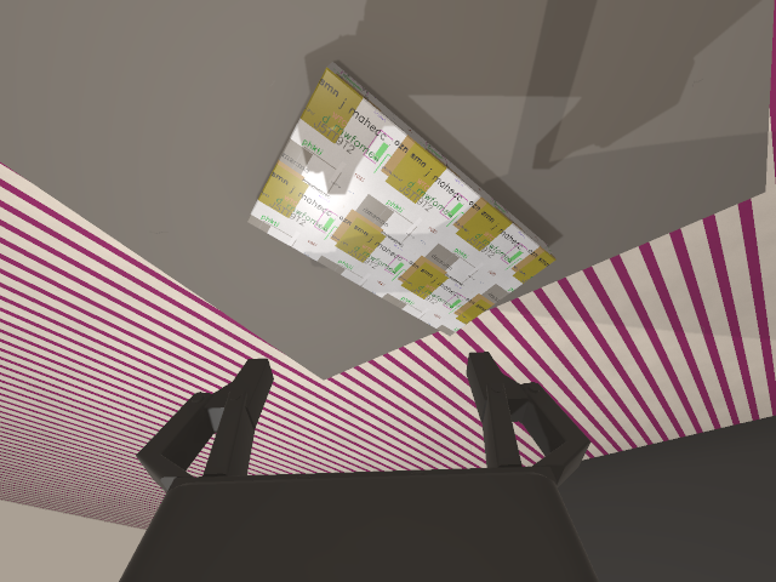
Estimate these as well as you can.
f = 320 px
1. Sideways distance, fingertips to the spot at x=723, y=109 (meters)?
right by 0.205
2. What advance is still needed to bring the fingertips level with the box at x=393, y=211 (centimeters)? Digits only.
9.5
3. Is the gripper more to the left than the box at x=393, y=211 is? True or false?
True
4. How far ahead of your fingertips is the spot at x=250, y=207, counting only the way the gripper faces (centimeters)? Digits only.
12.2
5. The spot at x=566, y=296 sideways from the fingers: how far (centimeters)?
right by 17.1
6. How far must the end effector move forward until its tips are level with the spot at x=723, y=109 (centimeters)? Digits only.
9.8
